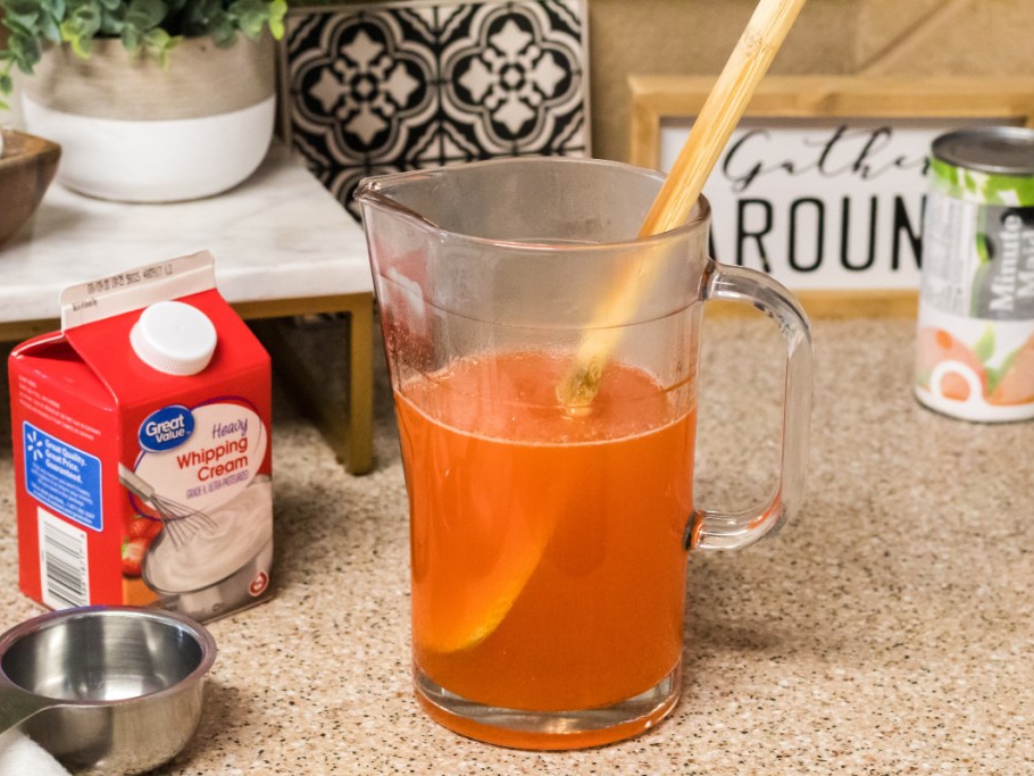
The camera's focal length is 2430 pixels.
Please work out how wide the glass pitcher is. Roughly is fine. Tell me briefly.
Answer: 141 millimetres or so.
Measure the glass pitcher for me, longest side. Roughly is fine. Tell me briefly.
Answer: Probably 205 millimetres.
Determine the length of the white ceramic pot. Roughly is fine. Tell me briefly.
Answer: About 110 millimetres.
